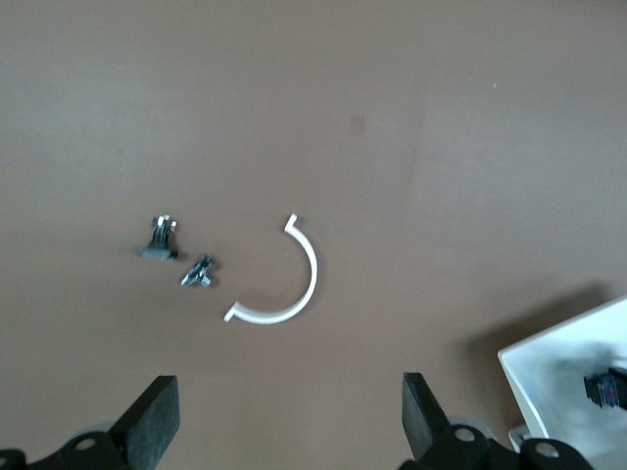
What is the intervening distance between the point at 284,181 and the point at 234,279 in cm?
17.3

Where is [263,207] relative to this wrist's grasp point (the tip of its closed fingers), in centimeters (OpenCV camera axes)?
(-7.2, -11.2, 42.2)

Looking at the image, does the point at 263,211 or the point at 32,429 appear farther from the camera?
the point at 32,429

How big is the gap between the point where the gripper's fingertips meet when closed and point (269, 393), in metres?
0.501

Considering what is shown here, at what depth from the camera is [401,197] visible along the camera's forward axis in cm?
58.5

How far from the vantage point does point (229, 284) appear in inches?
23.63

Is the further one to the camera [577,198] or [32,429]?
[32,429]

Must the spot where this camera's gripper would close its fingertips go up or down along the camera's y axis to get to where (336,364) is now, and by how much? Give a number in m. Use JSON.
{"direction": "down", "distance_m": 0.142}

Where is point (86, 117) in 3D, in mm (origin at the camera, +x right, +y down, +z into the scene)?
(-348, -184, 569)

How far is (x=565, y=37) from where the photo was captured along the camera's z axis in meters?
0.556

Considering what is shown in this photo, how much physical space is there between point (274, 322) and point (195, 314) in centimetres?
12.8

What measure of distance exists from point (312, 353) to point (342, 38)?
0.487 meters

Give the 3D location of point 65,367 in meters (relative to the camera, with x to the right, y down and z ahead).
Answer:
(-0.412, 0.211, 0.617)

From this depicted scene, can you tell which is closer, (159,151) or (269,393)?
(159,151)

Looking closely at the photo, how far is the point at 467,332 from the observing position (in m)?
0.611

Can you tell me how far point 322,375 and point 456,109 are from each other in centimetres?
46.7

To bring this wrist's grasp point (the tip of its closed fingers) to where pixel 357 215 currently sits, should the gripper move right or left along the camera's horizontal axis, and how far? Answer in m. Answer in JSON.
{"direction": "right", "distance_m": 0.073}

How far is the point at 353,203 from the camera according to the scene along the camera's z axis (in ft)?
1.922

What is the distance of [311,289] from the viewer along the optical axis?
23.25 inches

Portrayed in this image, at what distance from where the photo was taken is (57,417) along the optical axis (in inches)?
24.69

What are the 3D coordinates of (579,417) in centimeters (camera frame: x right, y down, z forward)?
(42.1, 28.6, 60.3)

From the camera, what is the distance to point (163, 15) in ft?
1.810

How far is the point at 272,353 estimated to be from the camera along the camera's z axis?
61.4cm

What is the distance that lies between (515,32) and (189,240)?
58.1 centimetres

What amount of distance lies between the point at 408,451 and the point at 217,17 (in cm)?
75.2
